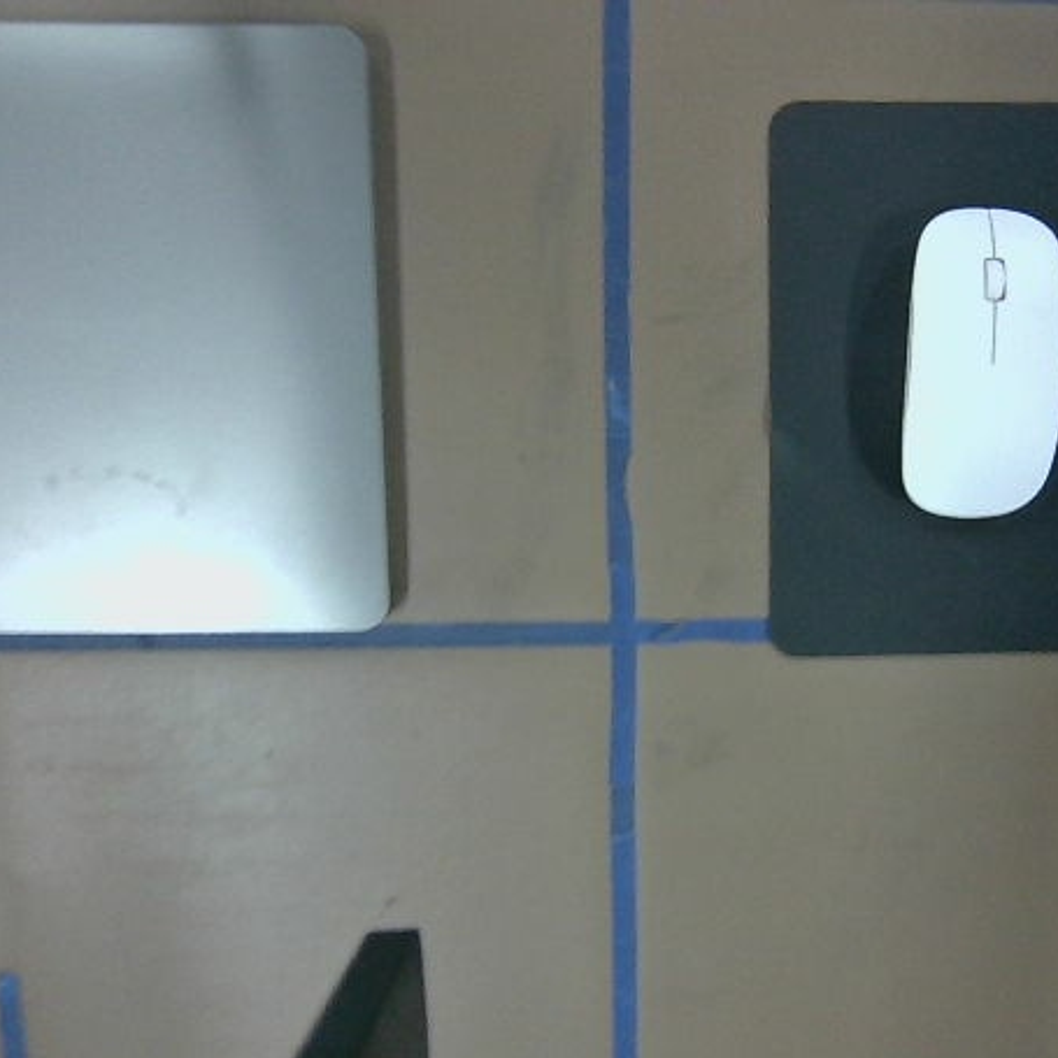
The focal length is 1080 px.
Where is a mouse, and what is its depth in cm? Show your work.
Position in the image: (989, 291)
Endpoints: (977, 516), (996, 210)
Apparent size = √((996 - 977)² + (516 - 210)²) = 307 px
Physical size ≈ 11.1 cm
Distance from the camera = focal length · physical size / apparent size = 1080 · 11.1 / 307 = 39.0 cm
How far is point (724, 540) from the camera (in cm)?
41.7
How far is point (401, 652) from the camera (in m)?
0.42
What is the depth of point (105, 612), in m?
0.40
